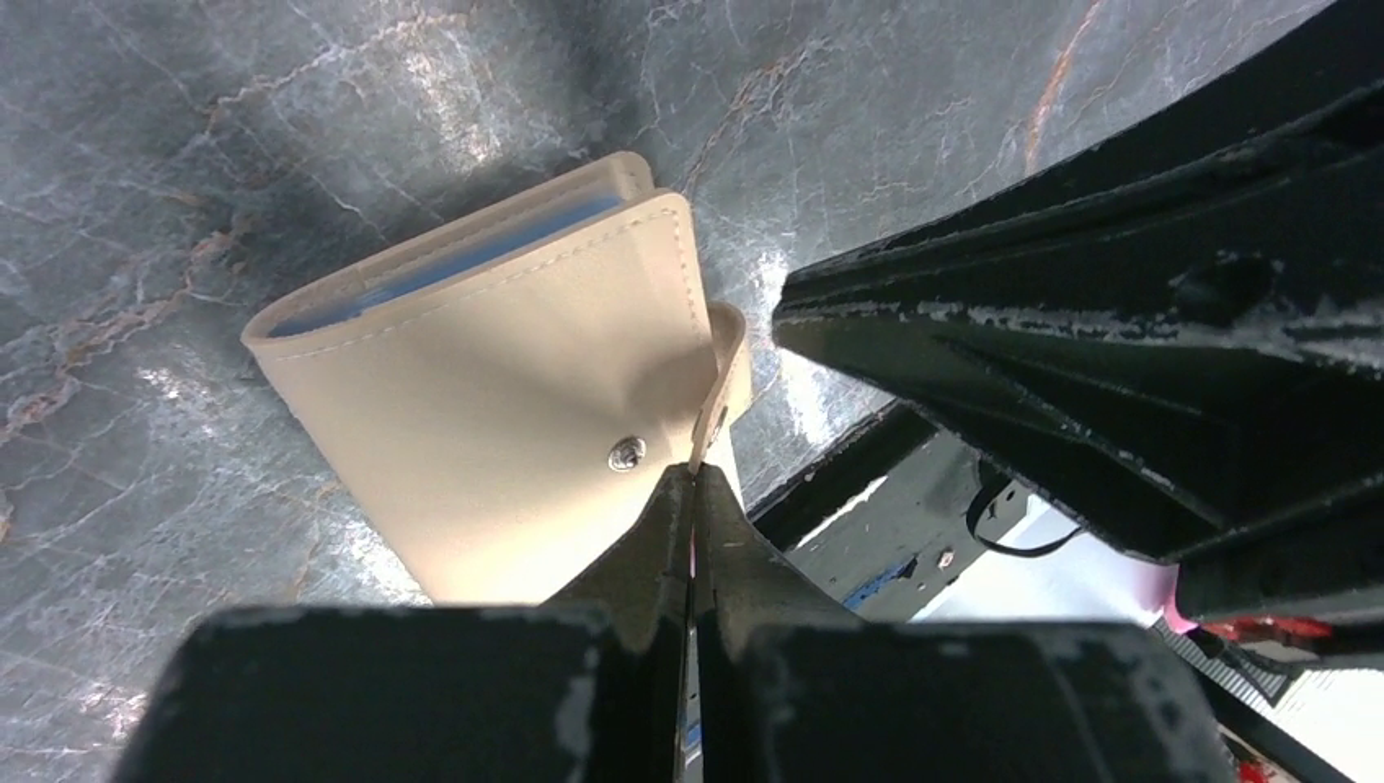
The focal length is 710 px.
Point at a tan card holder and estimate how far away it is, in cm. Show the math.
Location: (506, 366)
Endpoints: (352, 492), (695, 245)
Span in the image = sqrt((695 - 352)^2 + (492 - 245)^2) = 423 px
True span: about 7.7 cm
Distance = focal length * true span / span in the image = 710 * 7.7 / 423 = 12.9 cm
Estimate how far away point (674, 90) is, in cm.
14.0
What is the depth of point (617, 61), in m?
0.130
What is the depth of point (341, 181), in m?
0.115
